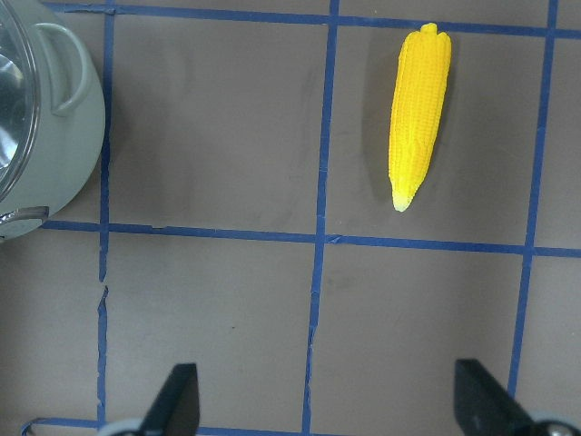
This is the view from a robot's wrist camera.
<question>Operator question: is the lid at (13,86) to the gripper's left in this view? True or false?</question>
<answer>true</answer>
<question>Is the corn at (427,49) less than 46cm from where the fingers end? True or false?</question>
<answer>true</answer>
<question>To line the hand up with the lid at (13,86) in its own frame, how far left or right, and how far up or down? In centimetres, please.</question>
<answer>Shift 29cm left and 16cm up.</answer>
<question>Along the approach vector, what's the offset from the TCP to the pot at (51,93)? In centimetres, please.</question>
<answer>19cm more.</answer>
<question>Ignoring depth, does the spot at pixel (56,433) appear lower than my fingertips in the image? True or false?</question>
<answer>True.</answer>
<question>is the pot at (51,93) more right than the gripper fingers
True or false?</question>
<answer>false</answer>
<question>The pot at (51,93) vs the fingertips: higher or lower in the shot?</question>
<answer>The pot at (51,93) is higher in the shot.</answer>
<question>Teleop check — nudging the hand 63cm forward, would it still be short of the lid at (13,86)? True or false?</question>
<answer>false</answer>
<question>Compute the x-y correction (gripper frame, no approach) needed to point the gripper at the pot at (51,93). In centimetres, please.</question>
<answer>Move the gripper 21cm left and 14cm up.</answer>
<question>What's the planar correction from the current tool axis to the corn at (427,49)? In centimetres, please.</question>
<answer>It's 12cm right and 20cm up.</answer>
